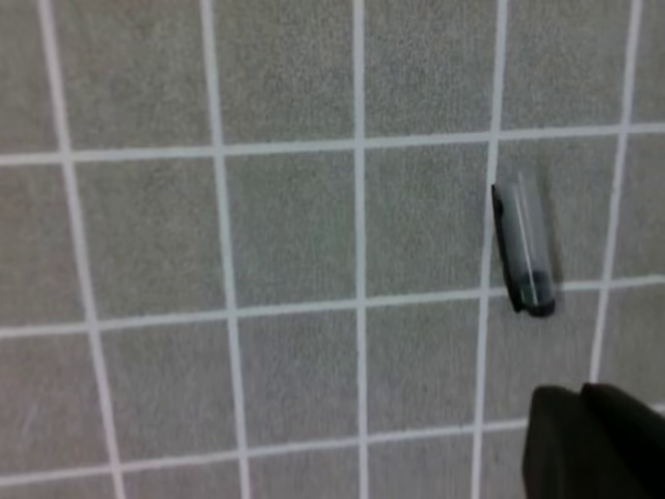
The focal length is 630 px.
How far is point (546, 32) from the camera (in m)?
0.17
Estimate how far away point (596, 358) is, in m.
0.21
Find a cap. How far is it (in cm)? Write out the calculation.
Pixel: (524, 250)
Edge pixels: (516, 173), (534, 315)
Span in the image = √((534 − 516)² + (315 − 173)²) = 143 px
Real span ≈ 4.3 cm
Depth = focal length × real span ÷ span in the image = 630 × 4.3 ÷ 143 = 18.9 cm
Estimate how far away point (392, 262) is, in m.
0.19
